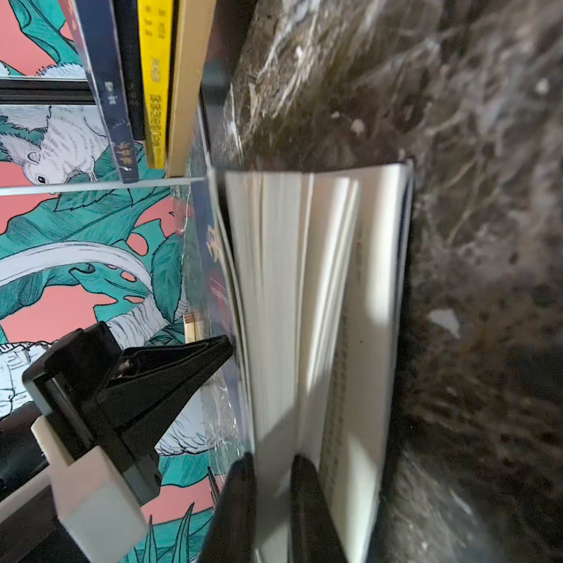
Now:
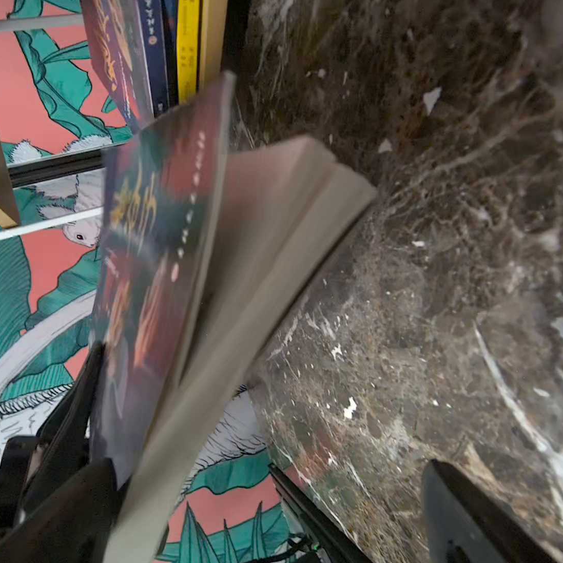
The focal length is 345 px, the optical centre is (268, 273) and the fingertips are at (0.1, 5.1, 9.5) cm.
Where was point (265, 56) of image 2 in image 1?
[275, 53]
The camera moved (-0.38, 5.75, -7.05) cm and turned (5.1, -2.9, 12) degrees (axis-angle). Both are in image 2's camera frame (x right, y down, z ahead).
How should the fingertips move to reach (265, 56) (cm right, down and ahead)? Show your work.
In image 1: (275, 53)
Lens distortion: small, but non-square pixels can throw off triangulation
Depth ≈ 21.9 cm
Right of the camera ≈ -0.2 cm
Down from the camera ≈ -12.9 cm
Offset = (right, down, depth) - fingertips = (-0.2, -12.9, 21.9) - (0.1, 5.1, 9.5) = (-0.3, -18.0, 12.4) cm
Between the fingers? no
